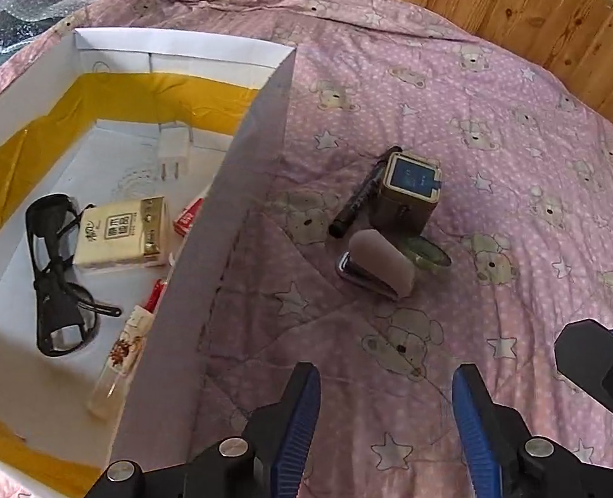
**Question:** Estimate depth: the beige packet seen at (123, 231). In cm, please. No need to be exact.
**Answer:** 27 cm.

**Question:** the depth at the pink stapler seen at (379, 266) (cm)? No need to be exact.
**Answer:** Estimated at 28 cm.

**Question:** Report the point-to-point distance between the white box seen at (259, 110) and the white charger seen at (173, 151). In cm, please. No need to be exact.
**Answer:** Close to 14 cm.

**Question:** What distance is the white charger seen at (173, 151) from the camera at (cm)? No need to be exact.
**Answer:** About 33 cm.

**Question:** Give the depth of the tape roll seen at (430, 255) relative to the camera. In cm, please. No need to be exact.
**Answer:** Its depth is about 30 cm.

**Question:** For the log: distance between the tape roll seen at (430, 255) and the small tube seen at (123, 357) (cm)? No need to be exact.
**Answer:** My estimate is 24 cm.

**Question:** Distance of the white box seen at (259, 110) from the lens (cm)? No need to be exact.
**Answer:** Its depth is about 23 cm.

